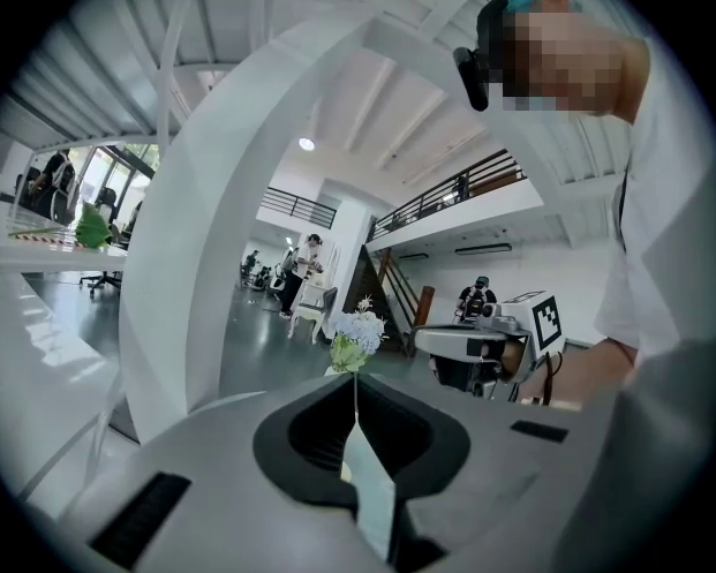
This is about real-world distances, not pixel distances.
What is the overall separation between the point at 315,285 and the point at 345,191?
4175 mm

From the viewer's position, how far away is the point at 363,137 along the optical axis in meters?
4.477

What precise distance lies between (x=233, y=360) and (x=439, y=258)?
4381 mm

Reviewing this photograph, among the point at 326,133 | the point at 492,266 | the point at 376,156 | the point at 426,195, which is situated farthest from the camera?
the point at 376,156

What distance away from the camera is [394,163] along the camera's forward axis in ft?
16.779

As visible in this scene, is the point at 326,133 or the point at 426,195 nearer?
the point at 426,195

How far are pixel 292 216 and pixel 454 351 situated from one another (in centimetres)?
564.0

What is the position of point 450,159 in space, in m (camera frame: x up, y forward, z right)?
(3.779, 4.183, 2.735)

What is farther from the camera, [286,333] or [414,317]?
[414,317]

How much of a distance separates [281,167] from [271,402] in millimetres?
6334

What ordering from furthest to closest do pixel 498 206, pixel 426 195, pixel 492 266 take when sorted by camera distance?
pixel 426 195
pixel 492 266
pixel 498 206

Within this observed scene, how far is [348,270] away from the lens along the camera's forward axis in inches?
93.38

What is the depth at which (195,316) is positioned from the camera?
0.951 feet

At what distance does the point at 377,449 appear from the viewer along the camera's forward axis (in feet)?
0.261

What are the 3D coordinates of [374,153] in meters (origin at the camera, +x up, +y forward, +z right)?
(4.441, 5.026, 0.544)

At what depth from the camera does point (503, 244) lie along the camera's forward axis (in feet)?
8.174

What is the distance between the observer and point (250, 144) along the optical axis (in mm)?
282

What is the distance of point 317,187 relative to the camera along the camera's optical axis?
5091 millimetres

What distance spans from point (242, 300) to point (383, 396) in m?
3.874

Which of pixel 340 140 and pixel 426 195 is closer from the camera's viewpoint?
pixel 426 195

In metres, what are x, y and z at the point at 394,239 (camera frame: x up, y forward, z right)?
(1.227, 4.384, 0.954)

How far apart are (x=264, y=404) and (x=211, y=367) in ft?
1.875

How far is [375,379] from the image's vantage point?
94mm
